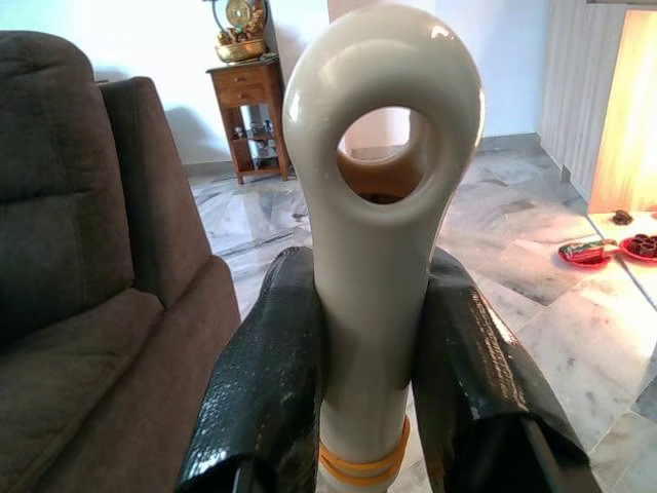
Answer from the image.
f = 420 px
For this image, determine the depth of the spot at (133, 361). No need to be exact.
Estimated at 64 cm.
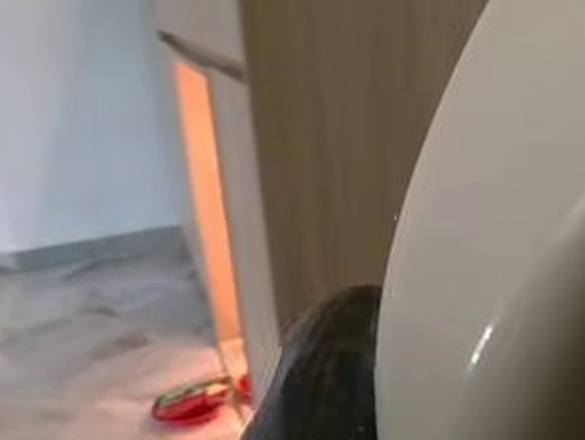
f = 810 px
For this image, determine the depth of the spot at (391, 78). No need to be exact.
Estimated at 89 cm.
